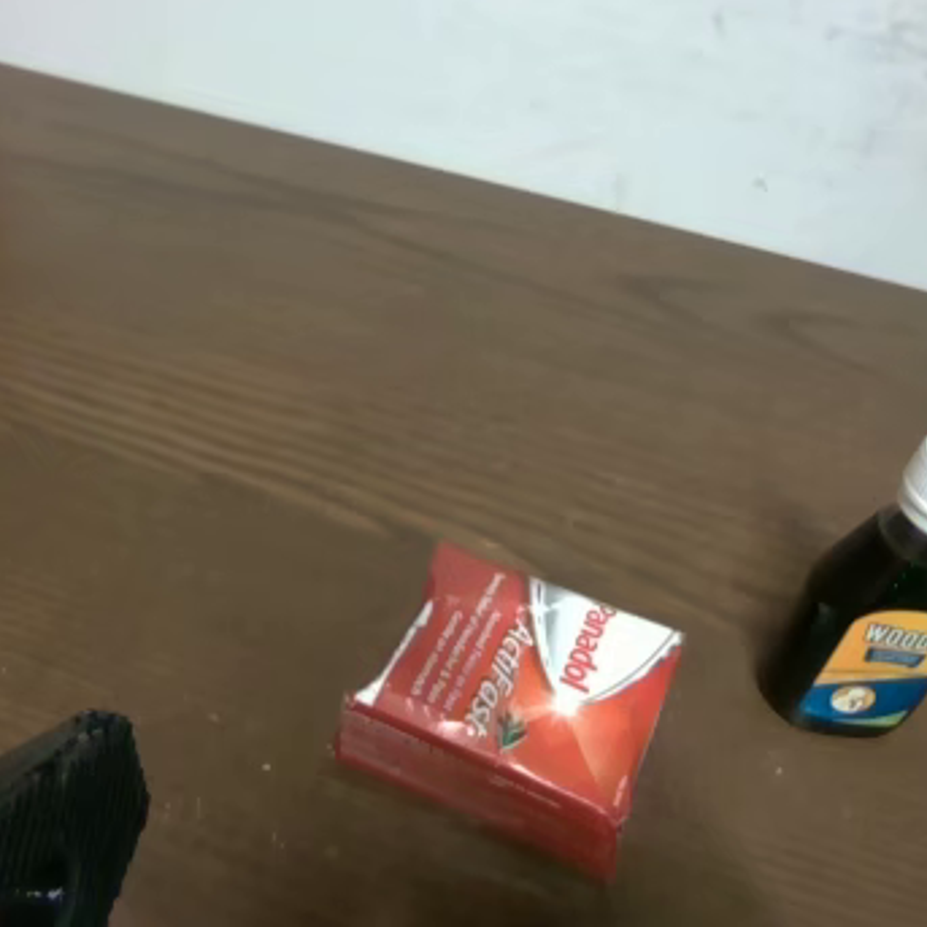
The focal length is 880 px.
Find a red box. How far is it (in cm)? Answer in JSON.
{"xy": [504, 720], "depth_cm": 24.2}
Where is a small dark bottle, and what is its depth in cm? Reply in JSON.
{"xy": [874, 639], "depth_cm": 26.6}
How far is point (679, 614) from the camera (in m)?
0.328
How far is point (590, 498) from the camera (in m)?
0.373
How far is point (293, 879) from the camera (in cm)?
23.3
